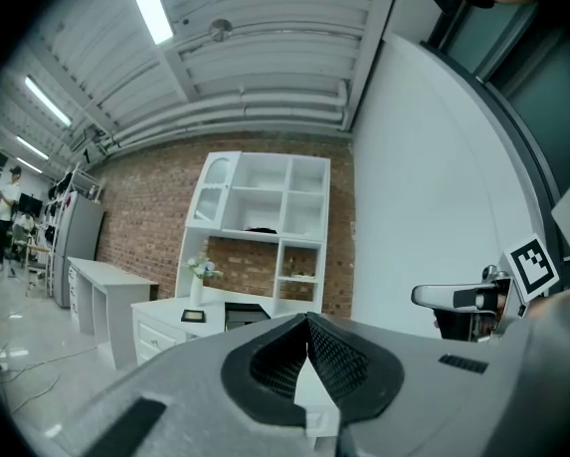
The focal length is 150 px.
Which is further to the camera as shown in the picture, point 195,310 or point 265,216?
point 265,216

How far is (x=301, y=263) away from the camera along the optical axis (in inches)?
45.69

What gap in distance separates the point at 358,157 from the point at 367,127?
287 millimetres

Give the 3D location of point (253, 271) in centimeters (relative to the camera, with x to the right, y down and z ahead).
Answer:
(-25.9, 34.1, 117.2)

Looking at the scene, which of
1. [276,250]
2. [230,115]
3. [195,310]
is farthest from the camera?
[230,115]

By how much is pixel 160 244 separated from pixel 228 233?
0.91 m

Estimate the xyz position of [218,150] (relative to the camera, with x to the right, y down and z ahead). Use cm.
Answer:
(-75.0, -86.7, 154.1)

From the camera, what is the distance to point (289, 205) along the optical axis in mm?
1120

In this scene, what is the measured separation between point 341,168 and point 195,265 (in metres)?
1.46

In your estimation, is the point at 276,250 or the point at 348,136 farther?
the point at 348,136

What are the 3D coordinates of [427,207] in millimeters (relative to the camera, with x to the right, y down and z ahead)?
(559, -94, 447)

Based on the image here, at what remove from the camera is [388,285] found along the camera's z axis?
2.096ft

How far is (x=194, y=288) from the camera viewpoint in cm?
81.4

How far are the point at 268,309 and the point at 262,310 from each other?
0.33 m

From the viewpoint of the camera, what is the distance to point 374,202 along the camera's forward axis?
0.92 m

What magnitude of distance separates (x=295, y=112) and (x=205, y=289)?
175.4cm

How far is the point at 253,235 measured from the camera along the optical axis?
981mm

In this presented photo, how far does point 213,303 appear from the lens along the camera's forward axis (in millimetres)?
918

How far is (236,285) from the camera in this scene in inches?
45.25

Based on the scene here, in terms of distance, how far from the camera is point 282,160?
44.85 inches

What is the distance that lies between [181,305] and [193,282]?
0.520 feet

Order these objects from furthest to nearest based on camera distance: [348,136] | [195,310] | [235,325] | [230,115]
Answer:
1. [348,136]
2. [230,115]
3. [195,310]
4. [235,325]

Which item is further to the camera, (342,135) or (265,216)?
(342,135)
